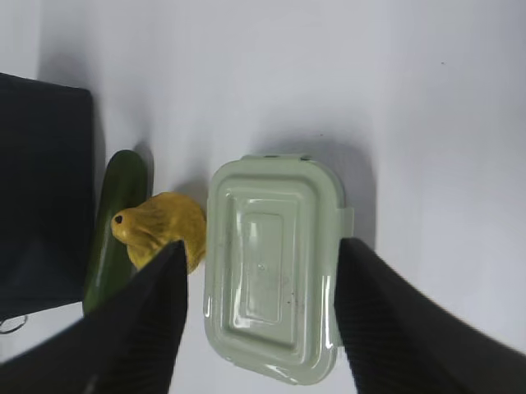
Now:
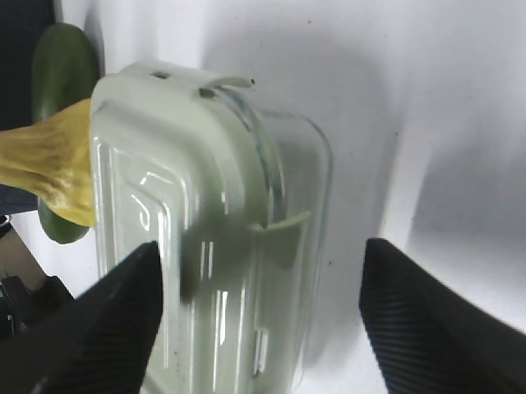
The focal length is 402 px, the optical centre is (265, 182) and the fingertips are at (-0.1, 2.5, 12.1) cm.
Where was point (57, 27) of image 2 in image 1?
[124, 152]
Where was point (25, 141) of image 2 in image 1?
[144, 213]
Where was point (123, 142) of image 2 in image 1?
[253, 188]
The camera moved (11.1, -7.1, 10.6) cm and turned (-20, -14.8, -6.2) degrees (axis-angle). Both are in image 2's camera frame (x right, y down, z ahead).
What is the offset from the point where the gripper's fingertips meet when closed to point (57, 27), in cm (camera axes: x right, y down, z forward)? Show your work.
Match in image 1: (124, 152)
Lens distortion: small
Without the rotation = (124, 152) rotated by (20, 14.8, 6.2) degrees = (238, -4)
Parallax in x = 238 − 57 = 181 px
Pixels from centre = 238 − 265 = -27 px
Depth = (focal length × move right − pixels from centre × move ahead) ÷ parallax = (402 × 11.1 − (-27) × 10.6) ÷ 181 = (4462.2 − (-286.2)) ÷ 181 = 4748.4 ÷ 181 = 26.2 cm
Right of the camera ≈ -13.4 cm
Down from the camera ≈ -10.0 cm
Offset = (right, down, depth) − fingertips = (-13.4, -10.0, 26.2) − (-0.1, 2.5, 12.1) = (-13.3, -12.5, 14.1) cm
Between the fingers? no
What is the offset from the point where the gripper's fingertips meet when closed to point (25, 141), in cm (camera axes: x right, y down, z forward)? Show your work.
Match in image 1: (144, 213)
Lens distortion: small
Without the rotation = (144, 213) rotated by (20, 14.8, 6.2) degrees = (255, 63)
Parallax in x = 255 − 25 = 230 px
Pixels from centre = 255 − 265 = -10 px
Depth = (focal length × move right − pixels from centre × move ahead) ÷ parallax = (402 × 11.1 − (-10) × 10.6) ÷ 230 = (4462.2 − (-106)) ÷ 230 = 4568.2 ÷ 230 = 19.9 cm
Right of the camera ≈ -11.7 cm
Down from the camera ≈ -2.0 cm
Offset = (right, down, depth) − fingertips = (-11.7, -2.0, 19.9) − (-0.1, 2.5, 12.1) = (-11.6, -4.5, 7.8) cm
Between the fingers? no
